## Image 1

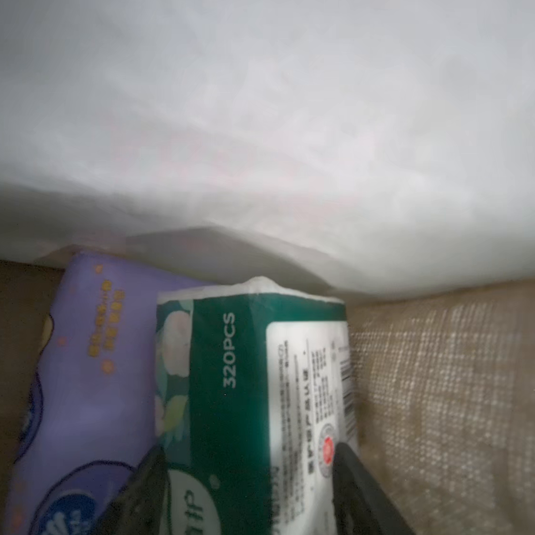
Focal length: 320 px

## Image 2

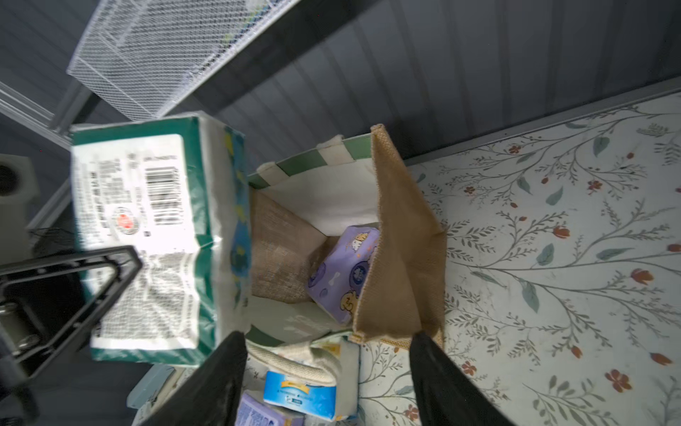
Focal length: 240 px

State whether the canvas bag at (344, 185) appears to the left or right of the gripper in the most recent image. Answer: right
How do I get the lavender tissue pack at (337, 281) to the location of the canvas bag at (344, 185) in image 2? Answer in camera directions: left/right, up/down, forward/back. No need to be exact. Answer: right: 0.01 metres / up: 0.13 metres / back: 0.02 metres
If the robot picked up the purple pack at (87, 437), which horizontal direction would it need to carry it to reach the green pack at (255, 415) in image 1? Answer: right
